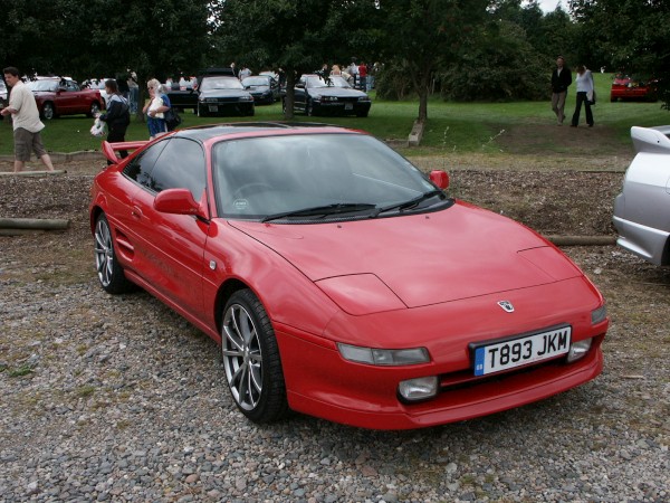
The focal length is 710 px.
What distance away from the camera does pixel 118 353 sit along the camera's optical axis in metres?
4.66

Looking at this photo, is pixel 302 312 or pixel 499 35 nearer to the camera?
pixel 302 312

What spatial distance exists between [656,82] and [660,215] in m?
13.0

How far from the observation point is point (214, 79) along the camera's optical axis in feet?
80.4

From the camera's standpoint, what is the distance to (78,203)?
903 centimetres

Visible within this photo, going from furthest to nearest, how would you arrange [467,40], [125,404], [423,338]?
1. [467,40]
2. [125,404]
3. [423,338]

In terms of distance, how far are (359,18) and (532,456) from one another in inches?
715

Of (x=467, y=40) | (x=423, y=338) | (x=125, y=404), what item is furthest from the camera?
(x=467, y=40)

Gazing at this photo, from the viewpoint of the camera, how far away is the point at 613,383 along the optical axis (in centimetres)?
403

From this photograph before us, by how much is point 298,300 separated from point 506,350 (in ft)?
3.18

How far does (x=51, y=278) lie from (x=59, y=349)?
1.82 m

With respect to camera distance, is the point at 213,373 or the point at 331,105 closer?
the point at 213,373

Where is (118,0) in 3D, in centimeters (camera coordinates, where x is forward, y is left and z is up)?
(2047, 623, 722)

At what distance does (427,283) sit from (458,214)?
1064mm

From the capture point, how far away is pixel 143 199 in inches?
198

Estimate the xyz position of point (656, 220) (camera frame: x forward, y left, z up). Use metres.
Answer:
(5.40, -2.44, 0.23)

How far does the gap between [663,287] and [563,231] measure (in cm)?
174

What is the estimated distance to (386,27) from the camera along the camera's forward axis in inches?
770

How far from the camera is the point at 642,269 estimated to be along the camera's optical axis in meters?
6.38

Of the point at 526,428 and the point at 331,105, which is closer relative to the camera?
the point at 526,428

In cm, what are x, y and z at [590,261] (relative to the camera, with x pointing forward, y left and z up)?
(662, -238, -9)

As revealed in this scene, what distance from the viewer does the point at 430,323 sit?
124 inches

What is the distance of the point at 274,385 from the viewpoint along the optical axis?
3.42 m
